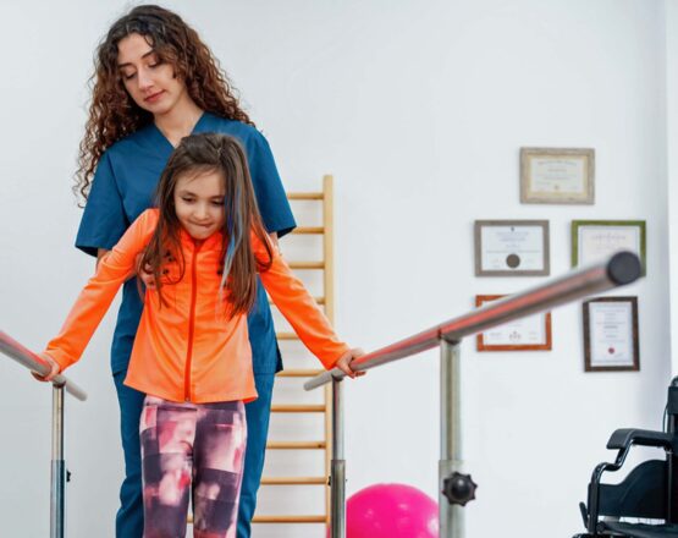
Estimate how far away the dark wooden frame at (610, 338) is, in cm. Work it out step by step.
Edge pixels: (610, 296), (610, 371)
True size ≈ 32.6 cm
Size in pixels = 371 − 296 = 75 px
Focal length ≈ 1030 px
Distance = focal length × true size ÷ size in pixels = 1030 × 32.6 ÷ 75 = 447.7 cm
